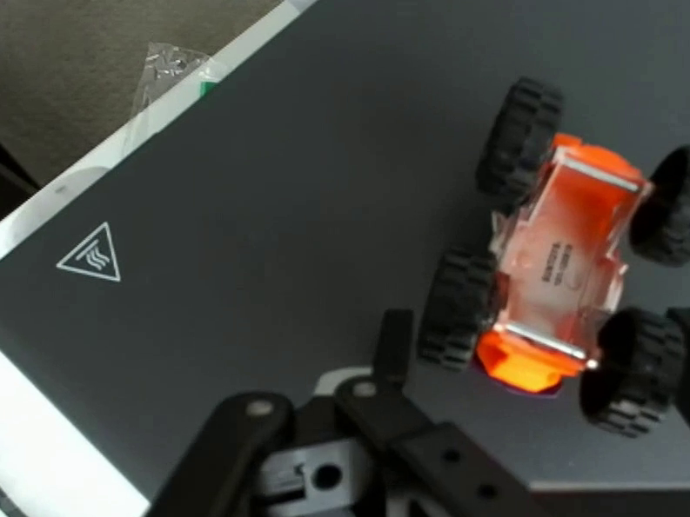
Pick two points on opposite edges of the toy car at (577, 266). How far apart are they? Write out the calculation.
True size: about 5.8 cm
Edge pixels: (528, 392), (621, 157)
Size in the image = sqrt((621 - 528)^2 + (392 - 157)^2) = 253 px
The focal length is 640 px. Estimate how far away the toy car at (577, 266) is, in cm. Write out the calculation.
Distance = focal length * true size / size in the image = 640 * 5.8 / 253 = 14.7 cm
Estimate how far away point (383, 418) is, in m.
0.112
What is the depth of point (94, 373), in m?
0.160
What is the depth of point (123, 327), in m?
0.162
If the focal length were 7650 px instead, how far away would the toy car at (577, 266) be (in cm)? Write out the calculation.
Distance = focal length * true size / size in the image = 7650 * 5.8 / 253 = 175.4 cm
